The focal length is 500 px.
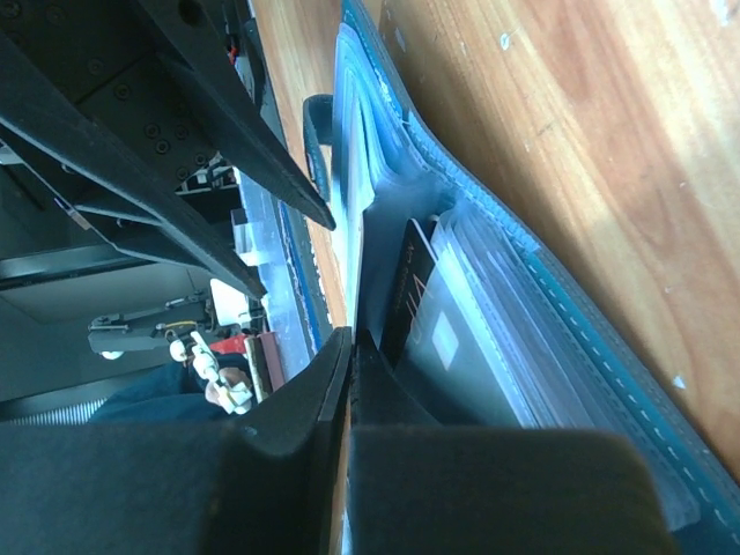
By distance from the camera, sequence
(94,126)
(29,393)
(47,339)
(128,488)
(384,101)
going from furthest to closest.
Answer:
(47,339), (29,393), (94,126), (384,101), (128,488)

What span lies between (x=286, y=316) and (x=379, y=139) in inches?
18.43

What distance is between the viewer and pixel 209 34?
162mm

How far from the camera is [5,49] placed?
0.136 meters

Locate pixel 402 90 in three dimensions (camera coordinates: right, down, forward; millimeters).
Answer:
(8, -45, 120)

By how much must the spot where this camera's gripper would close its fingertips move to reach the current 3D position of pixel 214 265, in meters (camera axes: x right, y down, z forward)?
(-0.045, -0.023, 0.013)

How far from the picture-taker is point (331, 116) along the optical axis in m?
0.164

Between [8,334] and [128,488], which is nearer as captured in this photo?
[128,488]

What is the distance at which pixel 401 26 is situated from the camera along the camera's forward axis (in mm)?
139

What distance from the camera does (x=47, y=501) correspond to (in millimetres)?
31

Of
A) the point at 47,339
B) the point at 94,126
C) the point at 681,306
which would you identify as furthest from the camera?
the point at 47,339

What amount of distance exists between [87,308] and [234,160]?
4.323 metres

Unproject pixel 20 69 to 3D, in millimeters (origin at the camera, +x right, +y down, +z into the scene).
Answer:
(-99, -59, 139)

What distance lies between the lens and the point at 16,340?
3.549m

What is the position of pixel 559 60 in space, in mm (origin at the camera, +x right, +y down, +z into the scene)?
(32, -37, 83)

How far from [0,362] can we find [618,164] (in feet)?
13.917

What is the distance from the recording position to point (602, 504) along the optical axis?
30 millimetres

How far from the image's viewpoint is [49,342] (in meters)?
3.655

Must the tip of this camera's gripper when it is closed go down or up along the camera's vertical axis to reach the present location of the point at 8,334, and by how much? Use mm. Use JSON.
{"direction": "down", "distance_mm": 391}

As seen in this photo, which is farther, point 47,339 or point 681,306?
point 47,339

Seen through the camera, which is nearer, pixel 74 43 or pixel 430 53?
pixel 430 53

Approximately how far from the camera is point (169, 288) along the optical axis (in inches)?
166.64

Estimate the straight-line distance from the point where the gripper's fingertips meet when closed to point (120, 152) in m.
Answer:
0.090

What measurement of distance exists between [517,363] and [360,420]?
2.7cm

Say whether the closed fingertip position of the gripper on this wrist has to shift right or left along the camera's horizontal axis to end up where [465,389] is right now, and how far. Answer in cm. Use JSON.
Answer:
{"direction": "right", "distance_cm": 2.3}

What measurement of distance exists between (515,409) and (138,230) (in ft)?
0.544

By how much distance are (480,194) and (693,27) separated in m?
0.045
